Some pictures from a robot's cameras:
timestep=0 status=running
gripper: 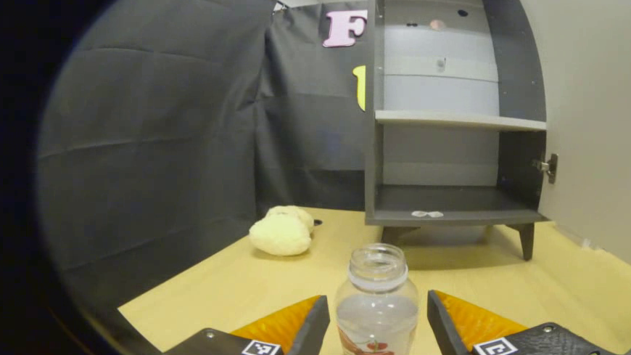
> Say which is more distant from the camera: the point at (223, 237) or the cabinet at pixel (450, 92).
The point at (223, 237).
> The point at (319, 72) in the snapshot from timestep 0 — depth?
110.9 cm.
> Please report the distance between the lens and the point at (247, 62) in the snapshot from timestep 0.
108.6 cm.
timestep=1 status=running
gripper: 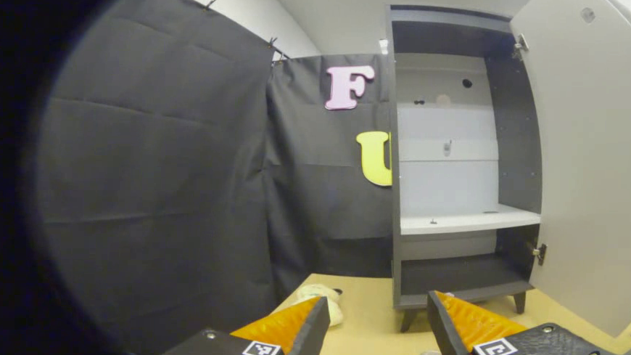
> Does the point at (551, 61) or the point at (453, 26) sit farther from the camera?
The point at (453, 26).
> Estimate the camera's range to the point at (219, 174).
99.2 cm.
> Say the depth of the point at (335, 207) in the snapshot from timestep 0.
106.5 cm.
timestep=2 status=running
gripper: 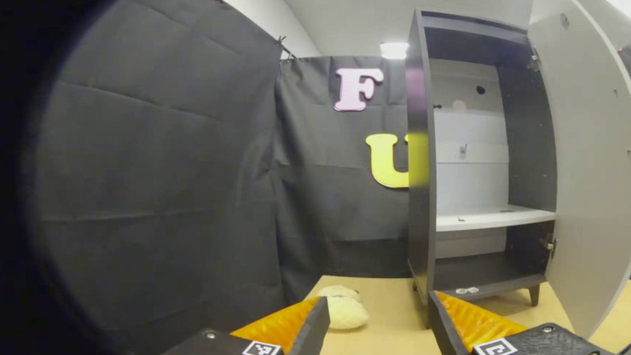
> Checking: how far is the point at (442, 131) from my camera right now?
70.7 cm.
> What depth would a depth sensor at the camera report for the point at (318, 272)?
111.3 cm.
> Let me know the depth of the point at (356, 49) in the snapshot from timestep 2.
308.4 cm.
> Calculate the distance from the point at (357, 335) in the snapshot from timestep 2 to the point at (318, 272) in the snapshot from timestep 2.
65.5 cm.
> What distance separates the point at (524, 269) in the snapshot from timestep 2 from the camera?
42.1 cm.
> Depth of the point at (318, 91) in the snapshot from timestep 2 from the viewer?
131.6 cm.
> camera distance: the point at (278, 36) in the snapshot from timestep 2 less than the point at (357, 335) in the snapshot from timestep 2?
Nope.
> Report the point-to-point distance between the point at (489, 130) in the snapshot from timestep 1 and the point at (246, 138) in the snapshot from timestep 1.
111.3 cm.
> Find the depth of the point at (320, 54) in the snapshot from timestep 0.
112.0 cm.
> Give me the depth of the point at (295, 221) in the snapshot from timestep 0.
53.6 cm.
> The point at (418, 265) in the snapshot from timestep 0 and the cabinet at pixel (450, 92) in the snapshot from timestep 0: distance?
56.3 cm.
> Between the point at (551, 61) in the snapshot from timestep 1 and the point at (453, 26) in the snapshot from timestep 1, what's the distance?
30.2 cm.
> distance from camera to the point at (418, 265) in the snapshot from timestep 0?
42.2 cm.
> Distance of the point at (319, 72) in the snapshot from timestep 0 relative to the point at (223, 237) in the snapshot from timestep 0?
102.0 cm.
